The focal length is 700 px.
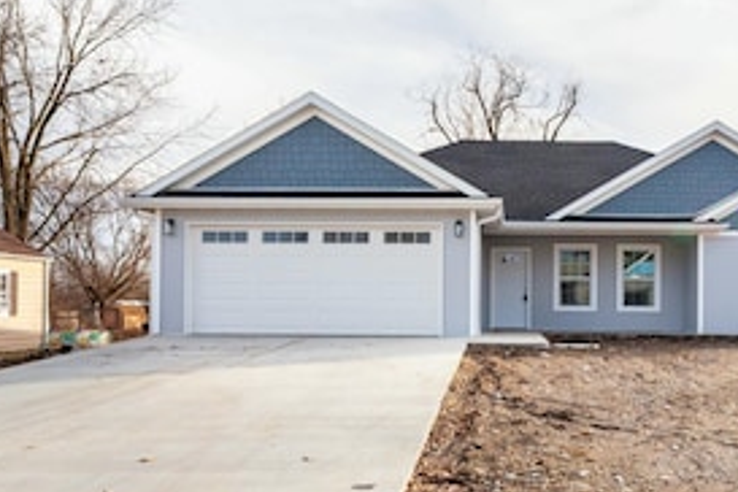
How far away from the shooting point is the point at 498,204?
12882 millimetres

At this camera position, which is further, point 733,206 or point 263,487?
point 733,206

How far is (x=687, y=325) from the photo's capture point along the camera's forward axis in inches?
564

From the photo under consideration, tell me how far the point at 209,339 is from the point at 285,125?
168 inches

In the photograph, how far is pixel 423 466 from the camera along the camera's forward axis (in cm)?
490

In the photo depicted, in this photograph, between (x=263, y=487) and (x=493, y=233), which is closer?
(x=263, y=487)

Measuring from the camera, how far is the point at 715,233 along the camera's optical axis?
13.7m

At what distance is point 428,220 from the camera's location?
1304cm

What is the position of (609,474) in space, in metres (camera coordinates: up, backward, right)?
(-1.55, -4.41, 1.64)

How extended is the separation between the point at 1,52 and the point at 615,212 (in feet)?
65.9

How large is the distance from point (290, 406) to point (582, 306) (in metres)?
9.88

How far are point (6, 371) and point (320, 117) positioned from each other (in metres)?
6.78

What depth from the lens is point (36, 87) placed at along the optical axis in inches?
1011

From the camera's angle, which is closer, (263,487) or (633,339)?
(263,487)

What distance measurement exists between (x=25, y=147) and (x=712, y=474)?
25.4 meters

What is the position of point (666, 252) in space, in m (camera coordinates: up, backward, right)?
(-0.16, -14.66, 6.67)

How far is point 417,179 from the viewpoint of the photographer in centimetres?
1343

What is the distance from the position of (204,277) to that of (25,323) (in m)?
9.00

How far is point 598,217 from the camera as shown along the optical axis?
14.7 meters

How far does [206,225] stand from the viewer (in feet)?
45.5

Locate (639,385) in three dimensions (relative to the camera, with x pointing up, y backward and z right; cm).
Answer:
(-172, -805, 335)
